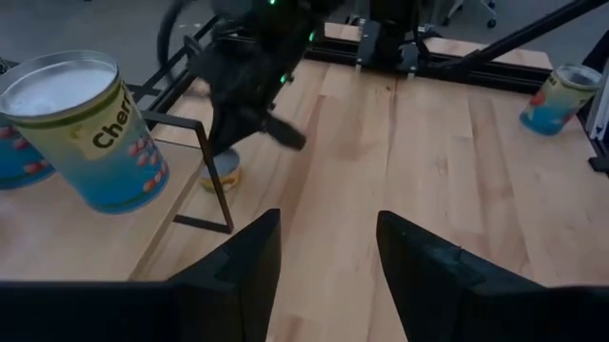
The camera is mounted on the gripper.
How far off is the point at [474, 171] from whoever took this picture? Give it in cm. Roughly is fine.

47

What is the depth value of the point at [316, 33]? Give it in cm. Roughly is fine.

35

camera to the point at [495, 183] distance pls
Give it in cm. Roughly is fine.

46

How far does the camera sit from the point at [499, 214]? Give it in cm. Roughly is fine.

43

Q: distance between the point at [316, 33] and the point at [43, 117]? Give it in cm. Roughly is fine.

28

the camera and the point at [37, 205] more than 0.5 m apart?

No.

